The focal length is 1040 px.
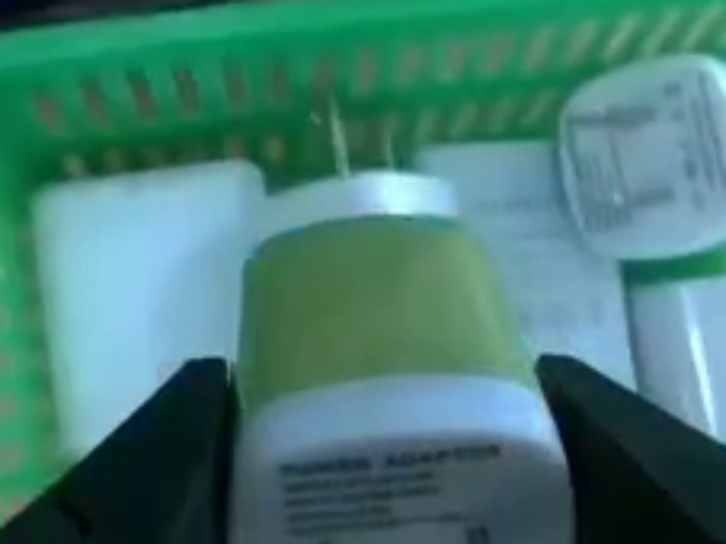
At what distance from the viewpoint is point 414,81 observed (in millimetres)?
167

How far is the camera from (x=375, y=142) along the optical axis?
0.177m

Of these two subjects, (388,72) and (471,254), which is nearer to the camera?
(471,254)

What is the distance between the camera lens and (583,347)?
6.92 inches

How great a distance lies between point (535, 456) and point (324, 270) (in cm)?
2.8

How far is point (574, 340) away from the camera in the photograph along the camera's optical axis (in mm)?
176

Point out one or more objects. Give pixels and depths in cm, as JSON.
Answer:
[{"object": "white-green plug adapter", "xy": [382, 424], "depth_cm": 8.3}]

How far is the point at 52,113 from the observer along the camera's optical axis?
15.4 centimetres

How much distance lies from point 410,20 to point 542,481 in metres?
0.083

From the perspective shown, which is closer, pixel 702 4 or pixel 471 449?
pixel 471 449

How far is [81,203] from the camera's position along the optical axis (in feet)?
0.541

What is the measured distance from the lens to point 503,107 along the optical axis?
17.8cm

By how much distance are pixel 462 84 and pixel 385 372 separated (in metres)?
0.094

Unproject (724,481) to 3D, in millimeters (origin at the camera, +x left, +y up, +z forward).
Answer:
(-26, -15, 79)

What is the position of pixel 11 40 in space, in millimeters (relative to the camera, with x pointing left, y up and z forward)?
(49, 32, 141)

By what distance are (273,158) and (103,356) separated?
44 millimetres

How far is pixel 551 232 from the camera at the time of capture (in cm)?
17.8
